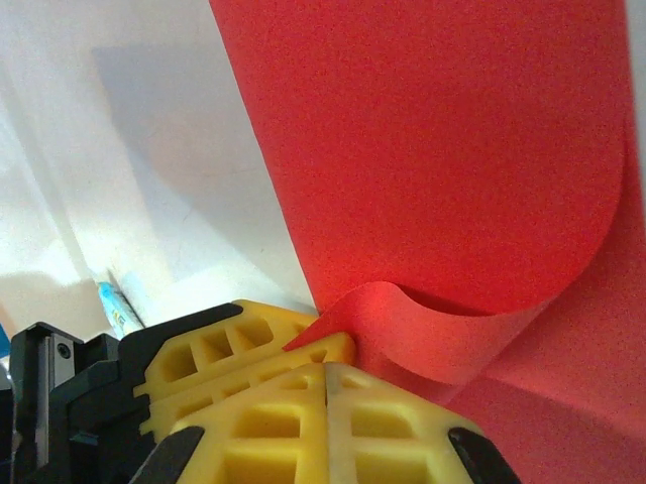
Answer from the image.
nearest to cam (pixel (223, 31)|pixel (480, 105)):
Pixel (480, 105)
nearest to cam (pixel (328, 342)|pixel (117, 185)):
Pixel (328, 342)
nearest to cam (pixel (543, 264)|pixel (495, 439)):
Pixel (543, 264)
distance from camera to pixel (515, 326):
8.6 centimeters
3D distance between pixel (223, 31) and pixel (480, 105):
9.4 centimeters
